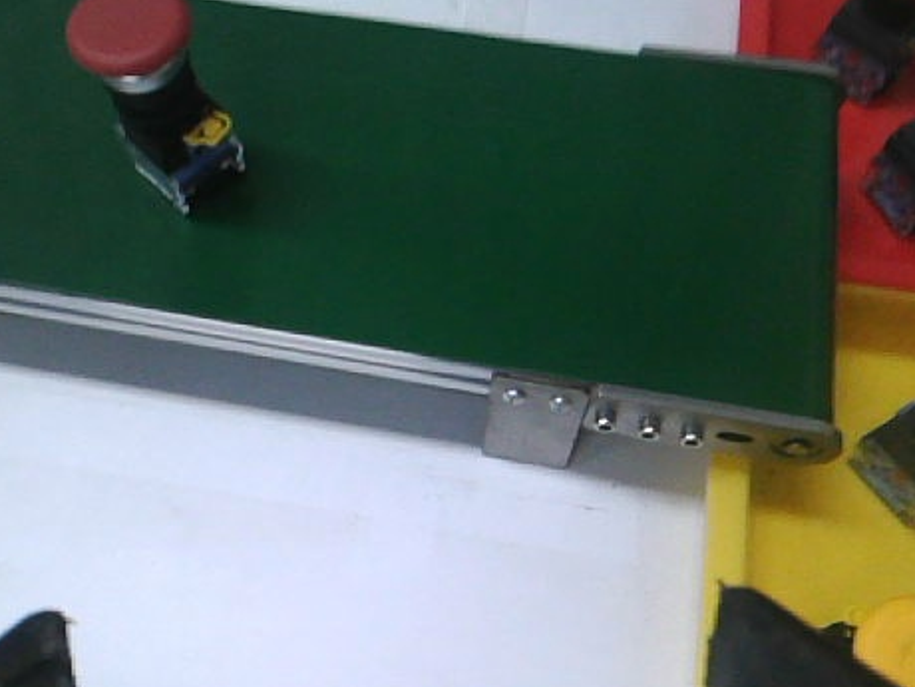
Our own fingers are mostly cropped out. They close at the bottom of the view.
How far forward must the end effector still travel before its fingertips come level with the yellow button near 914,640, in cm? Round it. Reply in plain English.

The axial distance from the jaws to the yellow button near 914,640 is 14 centimeters.

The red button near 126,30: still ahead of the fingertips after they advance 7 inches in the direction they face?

Yes.

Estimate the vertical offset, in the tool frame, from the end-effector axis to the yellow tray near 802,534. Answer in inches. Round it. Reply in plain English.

For the arm to point straight at the yellow tray near 802,534, its up/down shift in the gripper's own frame is 4 inches down.

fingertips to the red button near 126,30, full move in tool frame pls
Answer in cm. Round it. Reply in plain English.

Using the gripper's own axes, the move from the fingertips to the red button near 126,30 is 8 centimeters to the left, 7 centimeters up and 22 centimeters forward.

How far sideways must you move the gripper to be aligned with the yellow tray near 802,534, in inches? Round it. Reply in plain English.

The arm's lateral step to align the jaws with the yellow tray near 802,534 is 6 inches to the right.

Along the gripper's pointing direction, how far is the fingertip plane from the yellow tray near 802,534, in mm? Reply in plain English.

Only counting the approach direction, the yellow tray near 802,534 is forward of the fingertip plane by 232 millimeters.

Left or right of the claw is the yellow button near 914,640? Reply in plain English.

Relative to the gripper, the yellow button near 914,640 is on the right.

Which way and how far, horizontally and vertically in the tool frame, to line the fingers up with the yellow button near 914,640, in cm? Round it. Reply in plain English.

The sideways and vertical offset from the gripper's axis to the yellow button near 914,640 is 15 centimeters to the right and 9 centimeters down.

